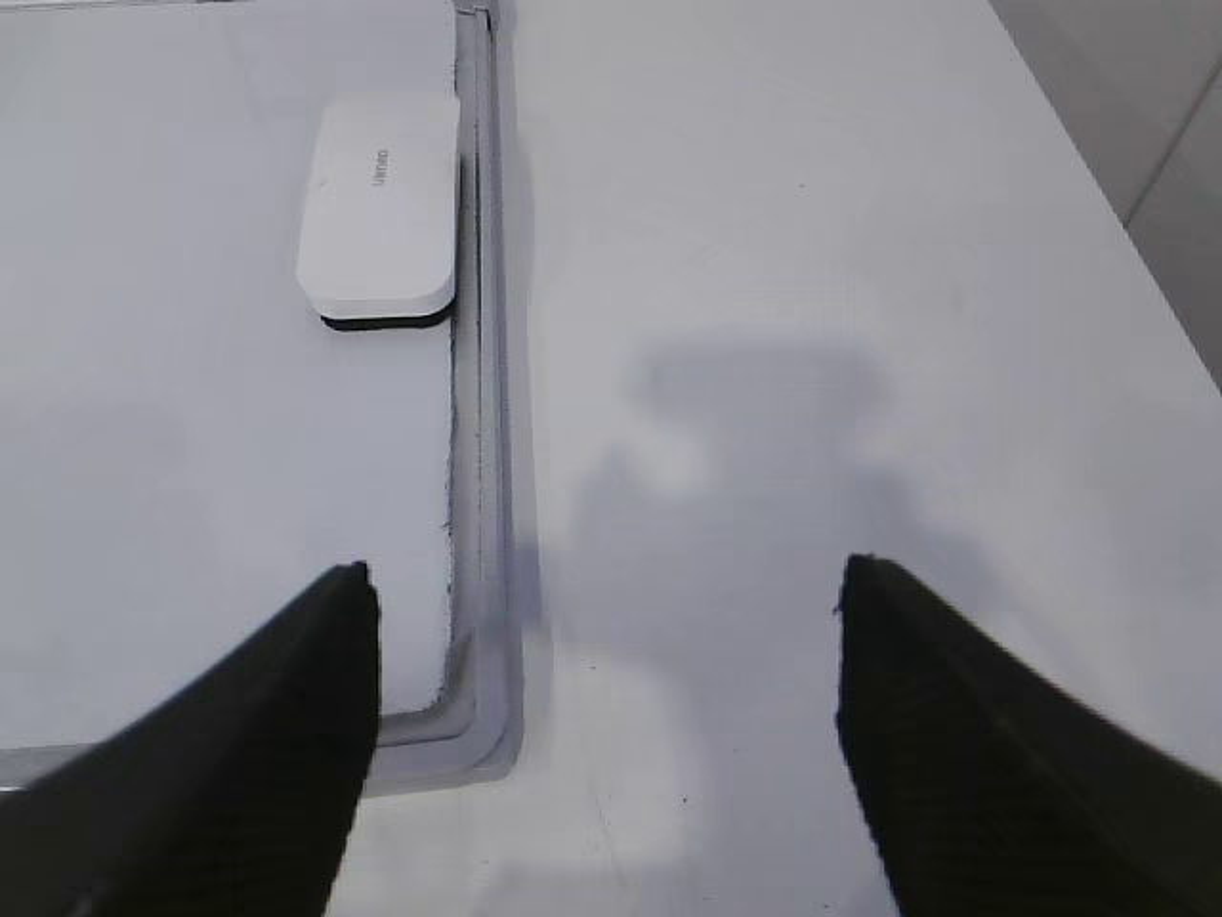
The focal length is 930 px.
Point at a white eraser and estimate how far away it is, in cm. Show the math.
Position in the image: (379, 220)
Edge pixels: (304, 206), (454, 211)
Apparent span = sqrt((454 - 304)^2 + (211 - 206)^2) = 150 px
Real span ≈ 6.1 cm
Distance = focal length * real span / apparent span = 930 * 6.1 / 150 = 37.8 cm
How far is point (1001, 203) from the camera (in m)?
0.45
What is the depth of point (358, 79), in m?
0.49
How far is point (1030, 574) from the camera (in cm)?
33.8
